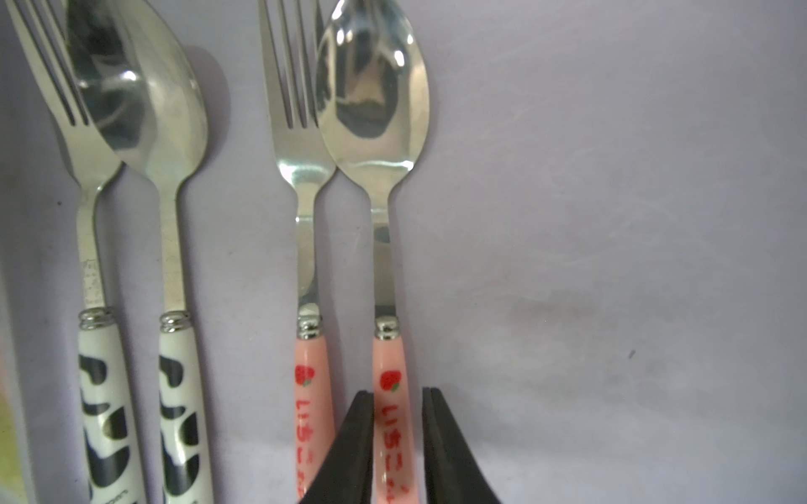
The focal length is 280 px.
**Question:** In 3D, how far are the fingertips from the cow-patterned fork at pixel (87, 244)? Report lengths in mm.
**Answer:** 122 mm

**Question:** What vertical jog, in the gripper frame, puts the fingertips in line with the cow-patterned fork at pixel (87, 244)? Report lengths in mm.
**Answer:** up: 44 mm

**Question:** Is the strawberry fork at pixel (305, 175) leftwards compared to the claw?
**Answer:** yes

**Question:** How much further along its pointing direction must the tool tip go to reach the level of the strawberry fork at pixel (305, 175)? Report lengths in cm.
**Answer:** 3.5 cm

